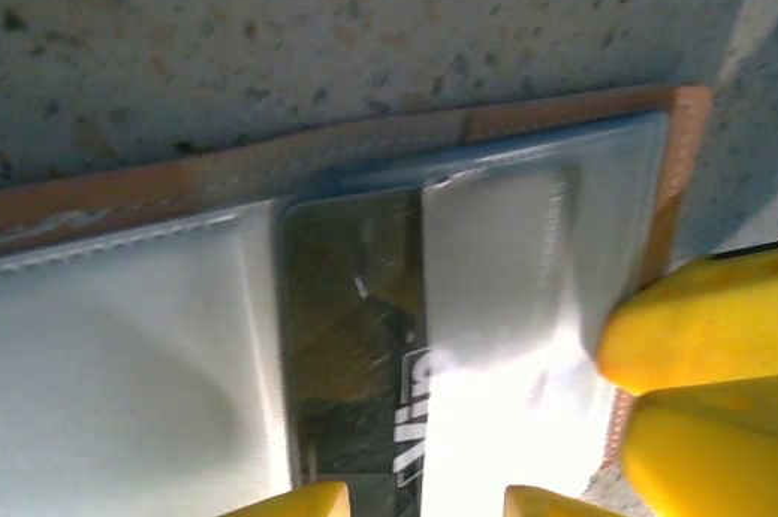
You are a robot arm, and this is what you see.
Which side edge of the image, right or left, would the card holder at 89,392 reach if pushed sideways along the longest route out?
right

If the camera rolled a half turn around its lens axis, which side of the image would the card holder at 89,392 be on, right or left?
right

